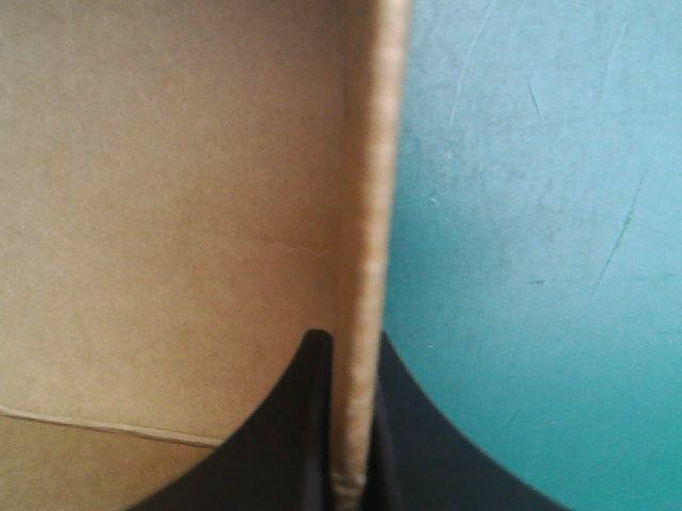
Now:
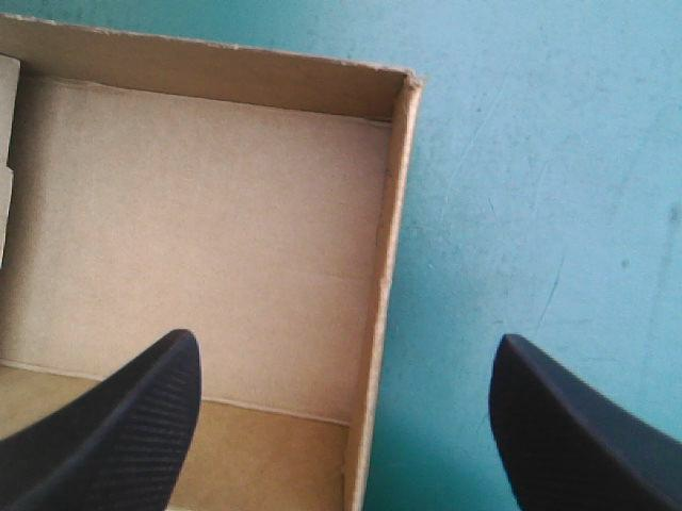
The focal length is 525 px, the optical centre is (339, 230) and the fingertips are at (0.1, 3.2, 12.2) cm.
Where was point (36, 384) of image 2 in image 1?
out of view
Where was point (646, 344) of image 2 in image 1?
out of view
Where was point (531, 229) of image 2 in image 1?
[594, 134]
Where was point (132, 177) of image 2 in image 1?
out of view
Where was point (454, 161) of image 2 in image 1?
[473, 21]
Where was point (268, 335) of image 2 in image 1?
[180, 337]
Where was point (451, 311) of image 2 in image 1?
[464, 268]
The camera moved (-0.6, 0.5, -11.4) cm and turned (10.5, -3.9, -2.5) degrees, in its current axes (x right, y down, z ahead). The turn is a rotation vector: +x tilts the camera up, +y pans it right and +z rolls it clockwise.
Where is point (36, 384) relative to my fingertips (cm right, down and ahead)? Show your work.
Match in image 1: out of view, so can't triangulate
Depth by eye: about 29.8 cm
Right of the camera: about -16.9 cm
Down from the camera: about 8.7 cm
Offset = (right, down, depth) - fingertips = (-16.9, 8.7, 29.8) - (0.1, 3.2, 12.2) = (-17.0, 5.5, 17.6) cm
If I closed now, would that point be between the fingertips? no
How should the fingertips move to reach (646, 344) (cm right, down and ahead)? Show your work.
Match in image 1: out of view, so can't triangulate
Depth by eye: about 28.5 cm
Right of the camera: about 16.5 cm
Down from the camera: about 6.1 cm
Offset = (right, down, depth) - fingertips = (16.5, 6.1, 28.5) - (0.1, 3.2, 12.2) = (16.4, 2.9, 16.3) cm
If I closed now, would that point be between the fingertips? no
